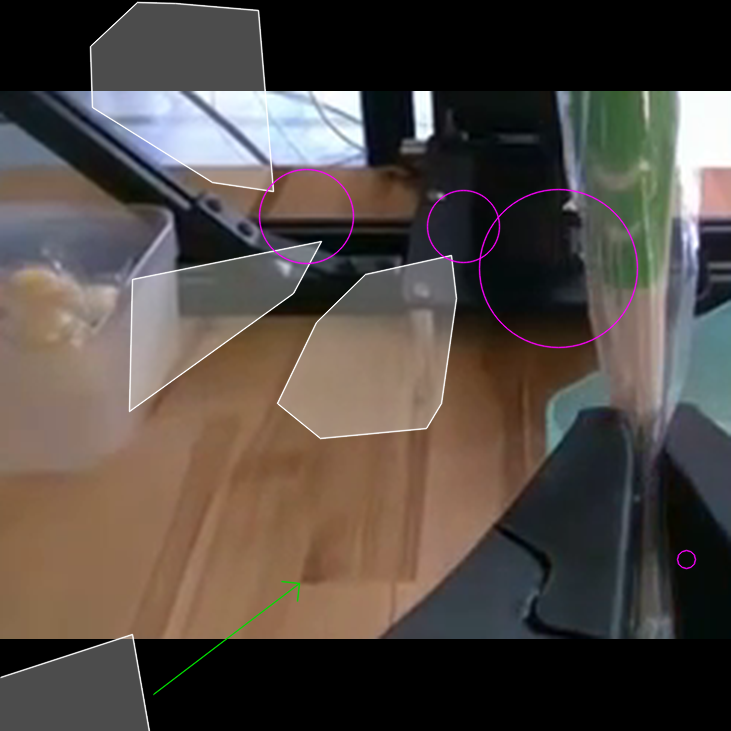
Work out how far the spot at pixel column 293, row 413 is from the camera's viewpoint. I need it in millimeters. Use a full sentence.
Along the camera's viewing axis, the spot at pixel column 293, row 413 is 460 mm out.
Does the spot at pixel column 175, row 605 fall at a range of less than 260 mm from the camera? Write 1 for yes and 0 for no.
0
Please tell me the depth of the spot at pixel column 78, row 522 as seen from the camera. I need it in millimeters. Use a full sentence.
The scene depth at the spot at pixel column 78, row 522 is 419 mm.
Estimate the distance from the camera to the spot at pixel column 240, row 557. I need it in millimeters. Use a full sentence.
The range from the camera to the spot at pixel column 240, row 557 is 392 mm.
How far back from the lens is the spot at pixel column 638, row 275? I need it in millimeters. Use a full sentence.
From the lens, the spot at pixel column 638, row 275 is about 96 mm away.
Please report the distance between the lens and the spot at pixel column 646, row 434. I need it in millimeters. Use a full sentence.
The spot at pixel column 646, row 434 sits 91 mm from the camera.
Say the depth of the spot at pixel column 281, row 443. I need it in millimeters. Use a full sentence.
Measured from the camera, the spot at pixel column 281, row 443 is 443 mm away.
